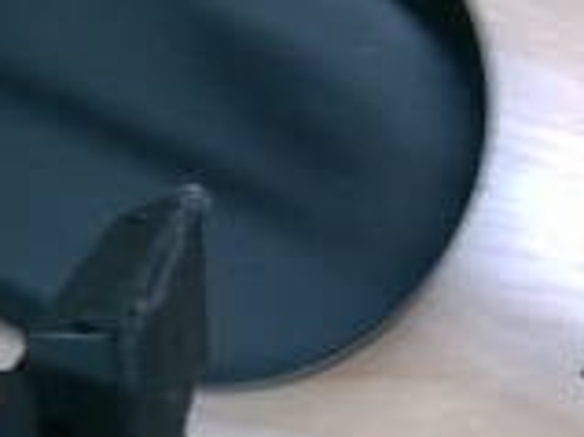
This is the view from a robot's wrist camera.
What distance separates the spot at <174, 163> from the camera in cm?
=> 23.9cm
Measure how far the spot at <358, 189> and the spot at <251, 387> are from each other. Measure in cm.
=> 6.4cm
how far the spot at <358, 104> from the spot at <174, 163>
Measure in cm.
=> 5.7cm
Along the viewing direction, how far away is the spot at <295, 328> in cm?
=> 22.2cm
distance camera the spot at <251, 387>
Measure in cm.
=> 22.1cm
